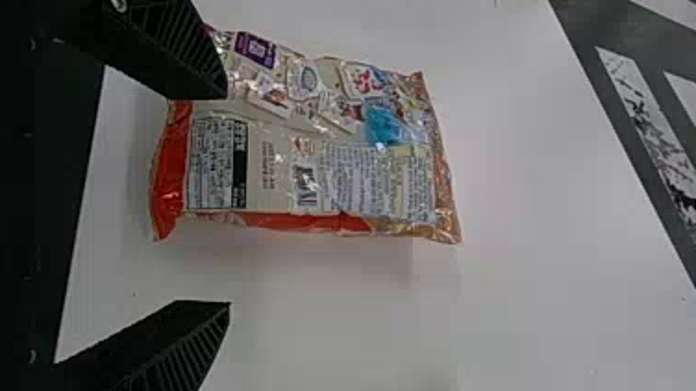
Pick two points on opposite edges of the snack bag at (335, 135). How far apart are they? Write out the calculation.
Physical size ≈ 20.1 cm
Endpoints: (164, 134), (442, 137)
Size in the image = √((442 - 164)² + (137 - 134)²) = 278 px
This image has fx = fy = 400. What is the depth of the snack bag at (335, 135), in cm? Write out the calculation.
Distance from the camera = focal length × physical size / size in the image = 400 × 20.1 / 278 = 28.9 cm
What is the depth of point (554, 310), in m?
0.36
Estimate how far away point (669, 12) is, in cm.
361.4
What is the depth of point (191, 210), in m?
0.24
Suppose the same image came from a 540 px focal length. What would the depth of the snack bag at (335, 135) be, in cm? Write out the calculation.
Distance from the camera = focal length × physical size / size in the image = 540 × 20.1 / 278 = 39.0 cm
